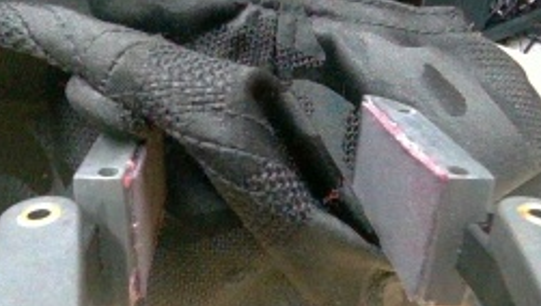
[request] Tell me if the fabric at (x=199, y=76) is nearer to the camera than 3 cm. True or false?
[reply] False.
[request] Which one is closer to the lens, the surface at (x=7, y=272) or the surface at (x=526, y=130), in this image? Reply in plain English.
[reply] The surface at (x=7, y=272) is nearer.
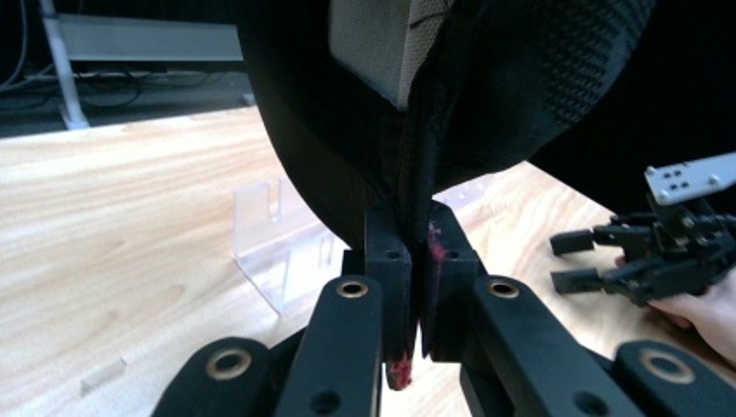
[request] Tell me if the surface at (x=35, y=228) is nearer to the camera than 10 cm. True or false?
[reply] False.
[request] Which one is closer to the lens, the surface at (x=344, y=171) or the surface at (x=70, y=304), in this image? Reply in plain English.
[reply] The surface at (x=344, y=171) is nearer.
